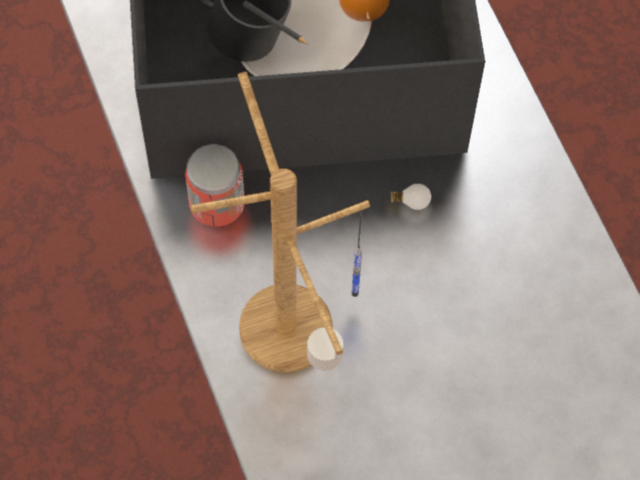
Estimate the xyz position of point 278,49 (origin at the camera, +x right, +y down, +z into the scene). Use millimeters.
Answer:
(-53, -242, 2081)

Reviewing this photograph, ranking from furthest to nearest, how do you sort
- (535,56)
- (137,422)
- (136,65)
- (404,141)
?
(535,56) > (137,422) > (404,141) > (136,65)

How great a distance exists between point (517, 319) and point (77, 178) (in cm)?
116.6

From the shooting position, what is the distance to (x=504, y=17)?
3.06m

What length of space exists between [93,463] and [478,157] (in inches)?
37.92

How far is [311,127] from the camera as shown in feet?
6.45

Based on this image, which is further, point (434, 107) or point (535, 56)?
point (535, 56)

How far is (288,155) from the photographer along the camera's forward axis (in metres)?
2.02

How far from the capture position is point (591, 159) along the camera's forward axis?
2933 millimetres

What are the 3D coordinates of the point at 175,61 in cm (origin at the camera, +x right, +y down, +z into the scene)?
(-18.7, -23.0, 211.4)

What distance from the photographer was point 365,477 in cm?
188.4

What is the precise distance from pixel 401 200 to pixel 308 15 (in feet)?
0.90

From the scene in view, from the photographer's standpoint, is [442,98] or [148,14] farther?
[148,14]

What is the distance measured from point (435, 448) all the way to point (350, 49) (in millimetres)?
509

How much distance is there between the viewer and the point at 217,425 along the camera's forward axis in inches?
106.75

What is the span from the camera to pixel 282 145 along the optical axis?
2000mm

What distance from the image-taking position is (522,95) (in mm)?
2103
